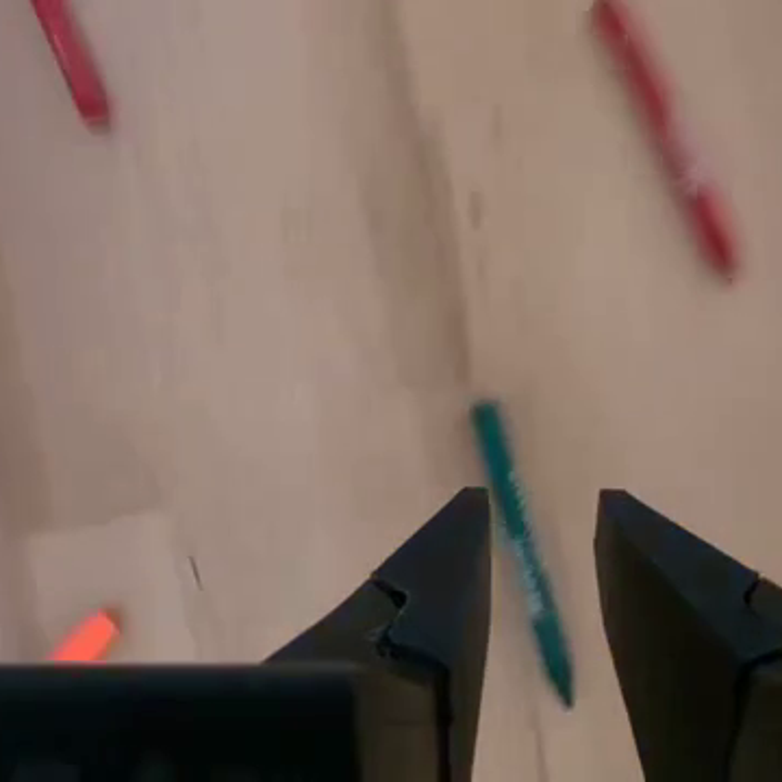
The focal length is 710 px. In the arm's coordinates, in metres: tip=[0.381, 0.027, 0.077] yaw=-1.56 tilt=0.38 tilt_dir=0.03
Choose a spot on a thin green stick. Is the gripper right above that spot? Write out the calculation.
Thin green stick: at (515, 546)
Going straight down, the gripper lands at: (526, 469)
Error right in the image ≈ -0.002 m
Error up in the image ≈ -0.021 m
Image right, in the arm's axes = (cos(yaw), sin(yaw)) = (cos(-1.56), sin(-1.56)) = (0.011, -1.000)
Image up, in the arm's axes = (-sin(yaw), cos(yaw)) = (1.000, 0.011)
Move = error right × image right + error up × image up = -0.002 × (0.011, -1.000) + (-0.021) × (1.000, 0.011) = (-0.021, 0.002) m
Goal = tip + move = (0.381, 0.027) + (-0.021, 0.002) = (0.360, 0.029) m
Distance to move = √((-0.021)² + 0.002²) = 0.021 m
Lined up (within 0.02 m)? 0.021 ≥ 0.02, so no
